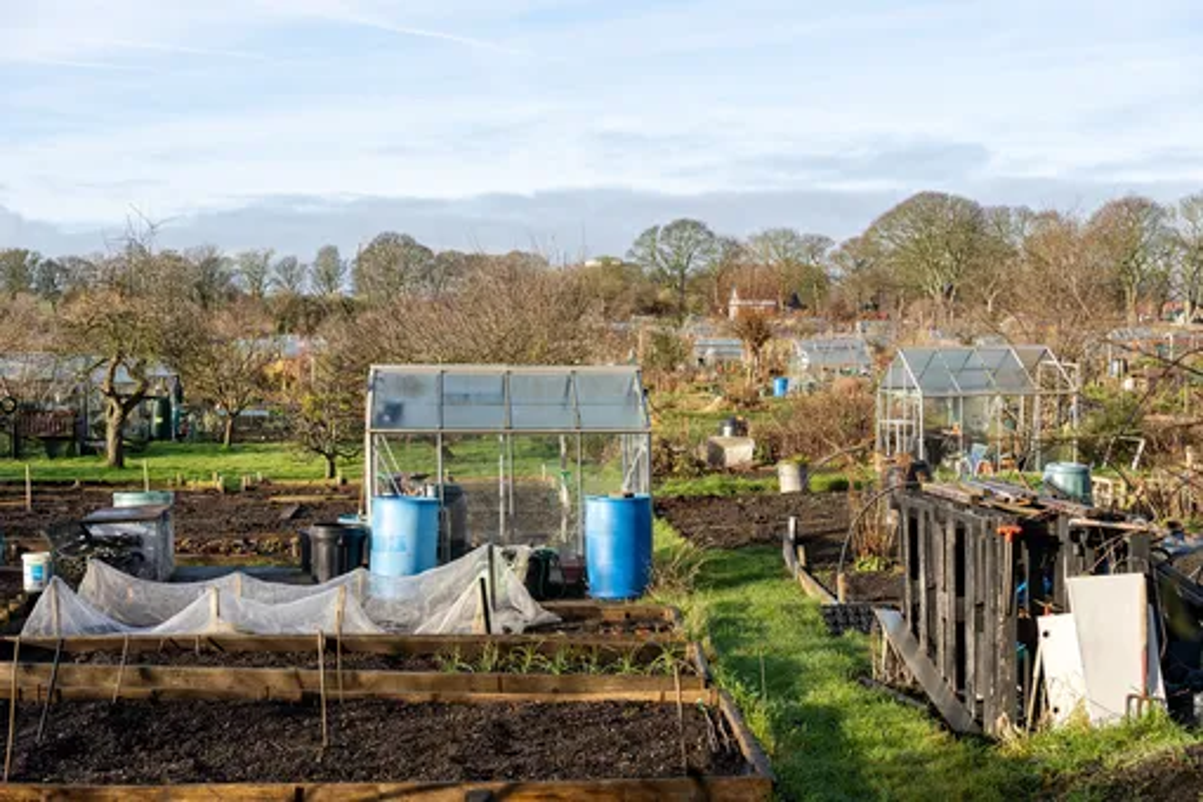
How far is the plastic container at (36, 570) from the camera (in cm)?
1177.3
